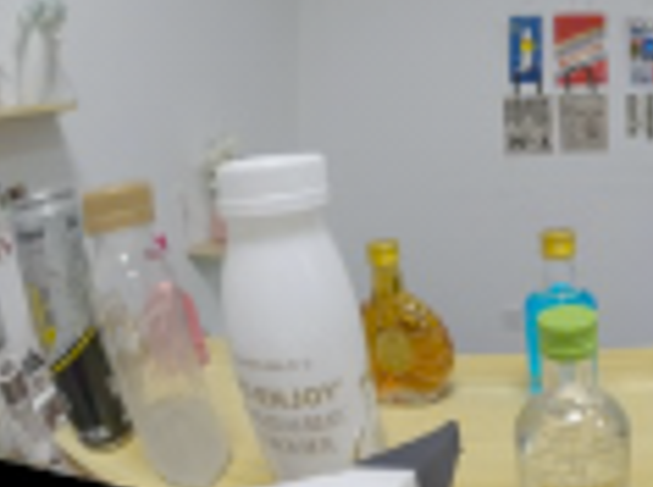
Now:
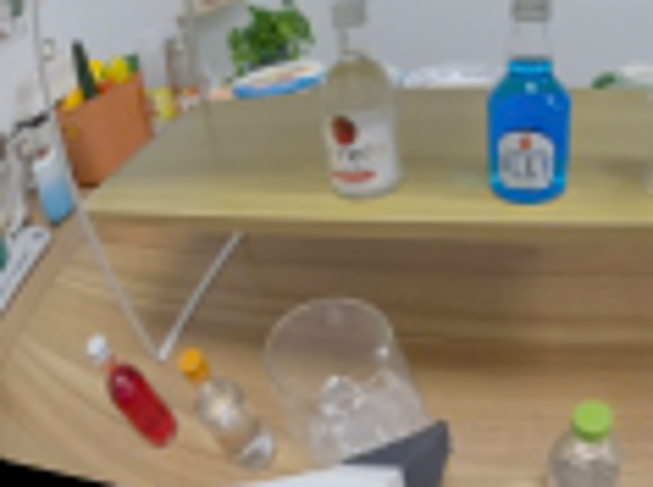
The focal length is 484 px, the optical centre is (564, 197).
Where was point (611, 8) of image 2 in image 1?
[626, 239]
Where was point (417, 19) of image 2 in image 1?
[433, 258]
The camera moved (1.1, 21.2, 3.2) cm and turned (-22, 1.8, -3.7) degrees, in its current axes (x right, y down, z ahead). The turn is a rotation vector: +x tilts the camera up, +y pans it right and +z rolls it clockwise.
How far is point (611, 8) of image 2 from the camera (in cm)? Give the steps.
Match in image 1: (626, 239)
Lens distortion: too large to triangulate
Estimated depth: about 190.6 cm
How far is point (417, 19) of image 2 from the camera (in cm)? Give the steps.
Match in image 1: (433, 258)
Lens distortion: too large to triangulate
Estimated depth: about 187.7 cm
